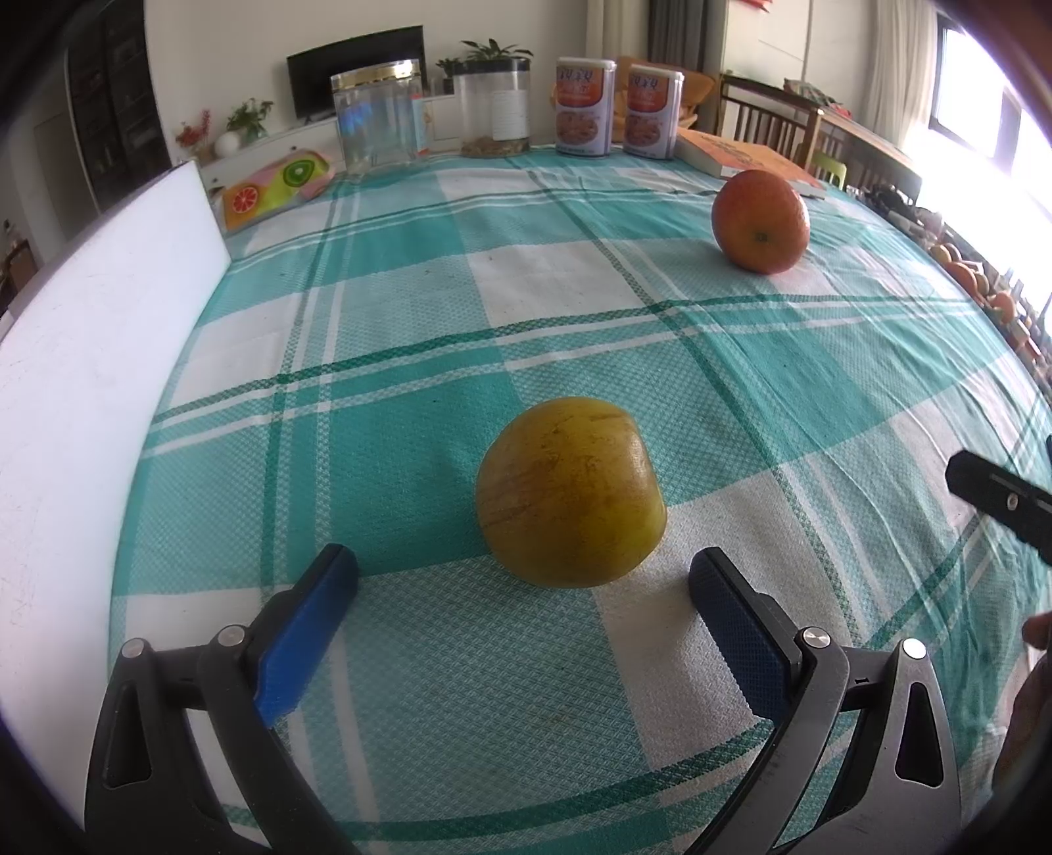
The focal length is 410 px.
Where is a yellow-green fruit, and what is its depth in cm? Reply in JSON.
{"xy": [567, 494], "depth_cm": 8.1}
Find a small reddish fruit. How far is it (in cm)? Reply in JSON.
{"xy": [761, 223], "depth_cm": 18.1}
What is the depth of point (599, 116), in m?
0.324
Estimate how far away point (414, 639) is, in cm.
9.9
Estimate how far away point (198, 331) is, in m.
0.191
